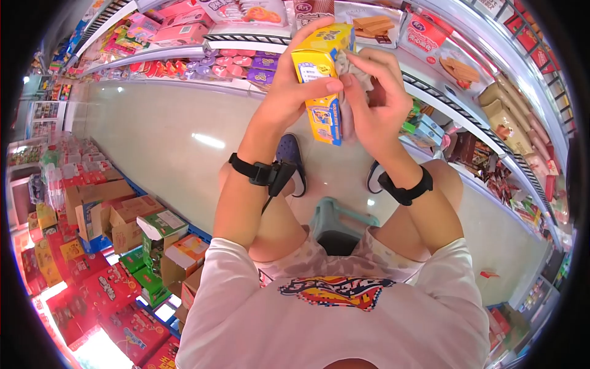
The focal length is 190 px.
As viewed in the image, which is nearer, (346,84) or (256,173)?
(346,84)

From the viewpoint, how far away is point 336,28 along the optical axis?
0.179 metres

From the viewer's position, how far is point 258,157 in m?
0.281

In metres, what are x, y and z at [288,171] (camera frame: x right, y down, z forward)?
(-0.010, -0.017, 0.329)

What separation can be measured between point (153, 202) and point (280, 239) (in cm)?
111.7

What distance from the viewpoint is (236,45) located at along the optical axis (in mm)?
377

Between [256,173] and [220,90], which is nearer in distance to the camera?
[256,173]

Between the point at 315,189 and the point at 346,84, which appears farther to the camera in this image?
the point at 315,189

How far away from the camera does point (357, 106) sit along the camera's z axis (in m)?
0.200

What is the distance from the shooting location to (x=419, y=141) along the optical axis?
0.554 meters

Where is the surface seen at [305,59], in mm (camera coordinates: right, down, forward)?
(13, -130, 171)

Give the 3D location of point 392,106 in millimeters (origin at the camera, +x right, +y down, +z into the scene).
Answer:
(114, -86, 184)

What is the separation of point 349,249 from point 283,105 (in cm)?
53.3

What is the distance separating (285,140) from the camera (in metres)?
0.843

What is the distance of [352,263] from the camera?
46.4cm

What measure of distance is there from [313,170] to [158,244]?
1097 millimetres

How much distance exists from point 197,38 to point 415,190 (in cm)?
63.7

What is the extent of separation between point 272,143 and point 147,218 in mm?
1044

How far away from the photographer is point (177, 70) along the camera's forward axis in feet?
2.204

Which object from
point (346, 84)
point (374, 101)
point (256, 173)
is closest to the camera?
point (346, 84)

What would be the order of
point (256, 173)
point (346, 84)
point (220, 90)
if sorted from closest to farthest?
1. point (346, 84)
2. point (256, 173)
3. point (220, 90)

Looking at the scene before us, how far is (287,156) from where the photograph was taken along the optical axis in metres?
0.867

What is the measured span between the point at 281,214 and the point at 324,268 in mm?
210
